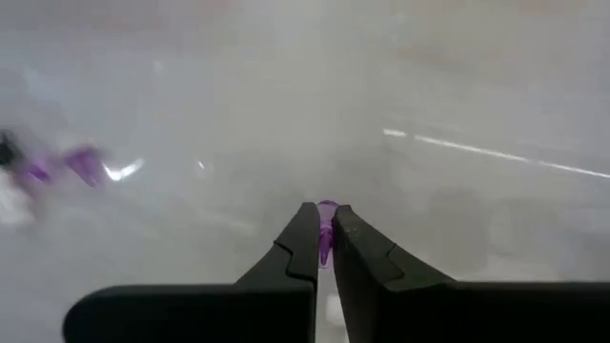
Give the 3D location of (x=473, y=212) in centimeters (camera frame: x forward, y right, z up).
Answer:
(14.1, 7.7, -1.9)

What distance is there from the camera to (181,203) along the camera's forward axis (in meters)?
0.166

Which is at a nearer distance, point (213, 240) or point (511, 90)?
point (511, 90)

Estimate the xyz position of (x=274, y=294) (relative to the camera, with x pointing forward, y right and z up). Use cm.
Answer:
(3.6, -0.3, -1.4)

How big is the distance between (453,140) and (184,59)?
0.143 metres

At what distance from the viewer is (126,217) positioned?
172 mm

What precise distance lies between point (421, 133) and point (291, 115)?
0.207 ft

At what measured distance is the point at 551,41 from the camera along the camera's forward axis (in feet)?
0.448

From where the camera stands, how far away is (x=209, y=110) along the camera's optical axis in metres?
0.164

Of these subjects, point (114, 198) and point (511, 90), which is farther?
point (114, 198)

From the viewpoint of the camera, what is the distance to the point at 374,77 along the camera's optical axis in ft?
0.491

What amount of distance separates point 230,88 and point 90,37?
9.3 cm

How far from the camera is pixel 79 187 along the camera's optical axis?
17.7 centimetres

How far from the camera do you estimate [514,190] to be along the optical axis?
13.8 centimetres

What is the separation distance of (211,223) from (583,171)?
17.4 centimetres

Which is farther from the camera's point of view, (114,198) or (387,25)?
(114,198)

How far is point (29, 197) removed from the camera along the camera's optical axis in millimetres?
183

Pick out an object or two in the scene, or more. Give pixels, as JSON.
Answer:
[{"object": "purple trinket", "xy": [325, 236]}]
